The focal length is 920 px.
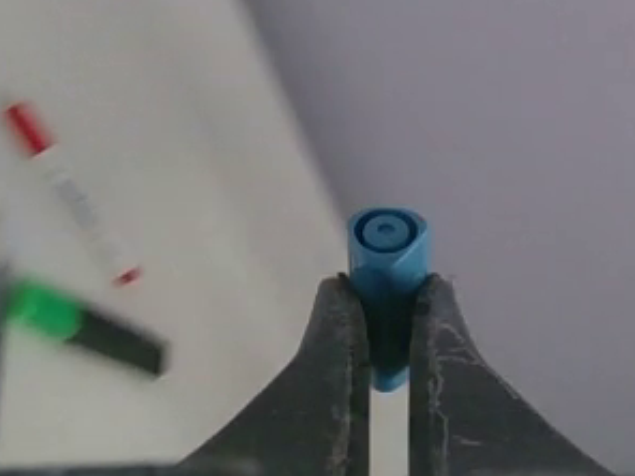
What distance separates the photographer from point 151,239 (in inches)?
24.04

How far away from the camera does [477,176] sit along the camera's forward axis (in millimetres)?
802

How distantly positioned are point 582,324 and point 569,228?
0.288 ft

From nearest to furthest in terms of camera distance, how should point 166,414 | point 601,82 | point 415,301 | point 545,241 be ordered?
point 415,301, point 166,414, point 601,82, point 545,241

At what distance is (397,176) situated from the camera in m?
0.835

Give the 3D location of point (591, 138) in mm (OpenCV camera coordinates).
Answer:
(229, -83, 750)

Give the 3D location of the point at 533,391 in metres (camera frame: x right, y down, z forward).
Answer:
(0.198, 0.140, 0.833)

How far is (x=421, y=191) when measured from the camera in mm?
829

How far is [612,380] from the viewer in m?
0.797

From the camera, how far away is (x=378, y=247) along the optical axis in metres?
0.134

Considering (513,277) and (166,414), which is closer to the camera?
(166,414)

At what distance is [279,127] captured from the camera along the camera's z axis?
0.786 m

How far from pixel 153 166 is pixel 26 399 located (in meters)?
0.199

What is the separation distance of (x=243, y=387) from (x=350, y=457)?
0.561m

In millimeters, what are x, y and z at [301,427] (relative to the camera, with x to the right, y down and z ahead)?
(-1, 18, 89)

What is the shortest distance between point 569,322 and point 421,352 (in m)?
0.724

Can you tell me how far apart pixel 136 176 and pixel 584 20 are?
37.8 cm

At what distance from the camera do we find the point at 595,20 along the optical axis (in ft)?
2.374

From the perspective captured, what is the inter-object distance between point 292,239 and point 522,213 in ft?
0.672

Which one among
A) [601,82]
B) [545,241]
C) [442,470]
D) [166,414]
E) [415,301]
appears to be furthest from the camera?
[545,241]

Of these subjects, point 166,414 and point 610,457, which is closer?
point 166,414

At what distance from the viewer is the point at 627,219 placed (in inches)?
29.66

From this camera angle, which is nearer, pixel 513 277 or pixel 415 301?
pixel 415 301
